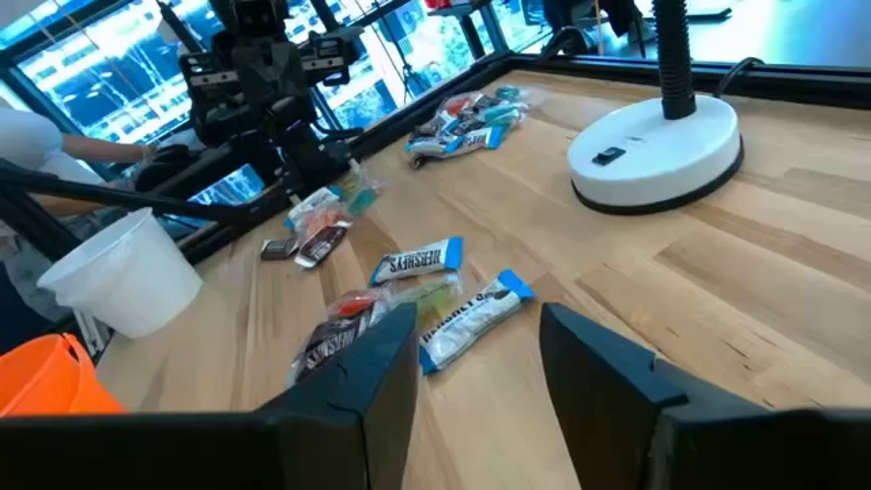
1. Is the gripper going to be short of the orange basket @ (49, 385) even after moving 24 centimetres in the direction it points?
No
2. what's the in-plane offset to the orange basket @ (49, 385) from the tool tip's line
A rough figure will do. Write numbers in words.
Twenty-six centimetres to the left, then twelve centimetres down
